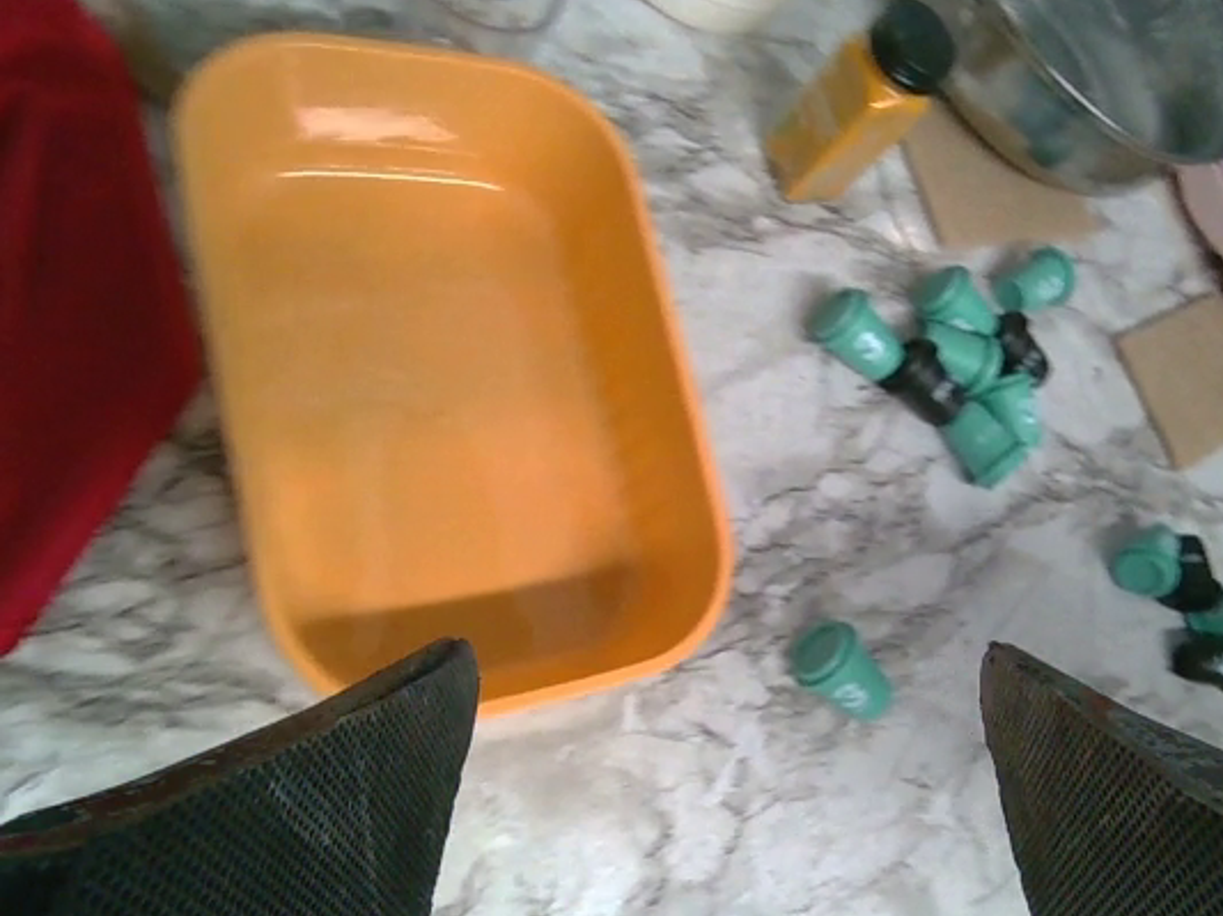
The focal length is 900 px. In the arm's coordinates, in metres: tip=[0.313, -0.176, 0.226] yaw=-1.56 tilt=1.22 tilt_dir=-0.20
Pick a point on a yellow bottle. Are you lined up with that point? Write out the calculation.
Yellow bottle: pixel (884, 76)
Going straight down, the gripper lands at: (424, 744)
Offset right in the image ~ 0.159 m
Offset up in the image ~ 0.305 m
Image right, in the arm's axes = (cos(yaw), sin(yaw)) = (cos(-1.56), sin(-1.56)) = (0.011, -1.000)
Image up, in the arm's axes = (-sin(yaw), cos(yaw)) = (1.000, 0.011)
Move = offset right * image right + offset up * image up = 0.159 * (0.011, -1.000) + 0.305 * (1.000, 0.011) = (0.307, -0.156) m
Target = tip + move = (0.313, -0.176) + (0.307, -0.156) = (0.620, -0.332) m
Length of the move = sqrt(0.307**2 + (-0.156)**2) = 0.344 m
Lined up (within 0.02 m)? 0.344 >= 0.02, so no
